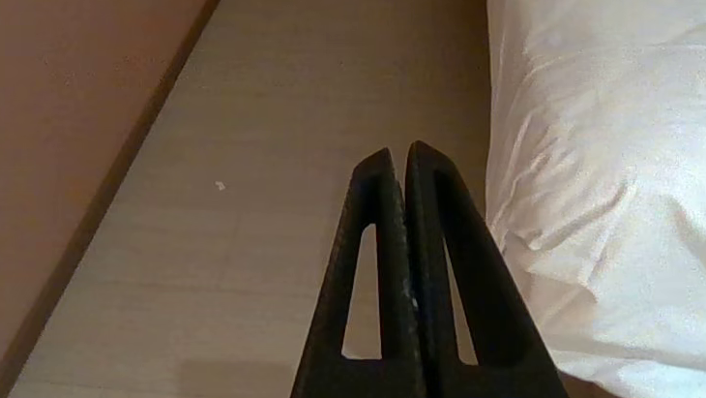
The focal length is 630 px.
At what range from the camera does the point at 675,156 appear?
490mm

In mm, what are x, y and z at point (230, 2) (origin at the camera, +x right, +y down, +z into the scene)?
(-347, -556, 1782)

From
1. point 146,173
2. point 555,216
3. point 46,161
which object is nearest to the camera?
point 555,216

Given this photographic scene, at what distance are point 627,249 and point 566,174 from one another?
0.076m

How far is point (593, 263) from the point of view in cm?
51.7

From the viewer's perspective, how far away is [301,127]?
4.579 ft

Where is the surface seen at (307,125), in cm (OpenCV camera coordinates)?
(-10.1, -16.2, 139.5)

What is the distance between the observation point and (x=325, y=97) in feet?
4.823

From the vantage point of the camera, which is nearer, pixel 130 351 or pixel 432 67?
pixel 130 351

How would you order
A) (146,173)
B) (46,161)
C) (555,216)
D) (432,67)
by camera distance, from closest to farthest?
(555,216)
(46,161)
(146,173)
(432,67)

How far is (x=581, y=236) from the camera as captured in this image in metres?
0.512

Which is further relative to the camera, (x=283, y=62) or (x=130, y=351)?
(x=283, y=62)

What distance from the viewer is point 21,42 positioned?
35.50 inches

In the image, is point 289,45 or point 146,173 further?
point 289,45

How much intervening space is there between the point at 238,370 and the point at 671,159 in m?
0.712

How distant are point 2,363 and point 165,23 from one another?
82.7 cm

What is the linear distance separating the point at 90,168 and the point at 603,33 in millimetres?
901

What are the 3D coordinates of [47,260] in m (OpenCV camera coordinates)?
(-0.498, 0.101, 1.022)

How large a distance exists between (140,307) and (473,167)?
0.692 metres

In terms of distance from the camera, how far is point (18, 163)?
92.1cm

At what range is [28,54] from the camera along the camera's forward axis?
92.0cm

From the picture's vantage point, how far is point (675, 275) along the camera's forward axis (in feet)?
1.695

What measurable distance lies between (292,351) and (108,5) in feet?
2.331
